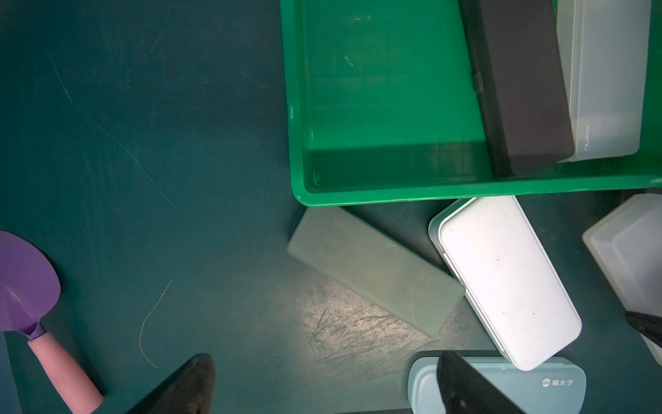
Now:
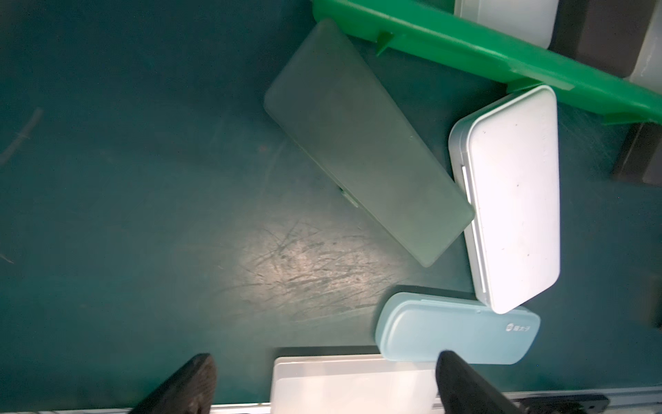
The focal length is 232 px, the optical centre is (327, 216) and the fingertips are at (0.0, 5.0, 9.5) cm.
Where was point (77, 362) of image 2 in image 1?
out of view
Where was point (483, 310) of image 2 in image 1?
[509, 368]
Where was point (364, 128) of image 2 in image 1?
[356, 248]
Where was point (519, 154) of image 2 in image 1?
[489, 236]
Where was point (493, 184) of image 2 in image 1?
[474, 263]
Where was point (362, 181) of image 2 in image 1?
[362, 282]
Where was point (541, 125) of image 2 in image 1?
[502, 211]
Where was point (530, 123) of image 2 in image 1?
[490, 213]
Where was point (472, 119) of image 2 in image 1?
[439, 219]
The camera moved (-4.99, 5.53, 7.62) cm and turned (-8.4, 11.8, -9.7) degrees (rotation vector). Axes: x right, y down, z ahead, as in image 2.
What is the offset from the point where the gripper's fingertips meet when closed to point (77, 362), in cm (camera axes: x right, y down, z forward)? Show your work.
In image 1: out of view, so can't triangulate
Depth ≈ 19.9 cm
Right of the camera ≈ -21.7 cm
Down from the camera ≈ 11.7 cm
From the fingertips = (right, down, depth) − fingertips = (-21.7, 11.7, 19.9) − (0.0, 5.0, 9.5) = (-21.7, 6.7, 10.4) cm
Would closing now pinch that exact spot? no
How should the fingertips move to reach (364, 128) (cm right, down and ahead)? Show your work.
In image 1: (356, 248)
Lens distortion: small, but non-square pixels can throw off triangulation
Depth ≈ 16.8 cm
Right of the camera ≈ 2.7 cm
Down from the camera ≈ -6.0 cm
From the fingertips = (right, down, depth) − fingertips = (2.7, -6.0, 16.8) − (0.0, 5.0, 9.5) = (2.7, -11.0, 7.3) cm
Would closing now pinch that exact spot? no
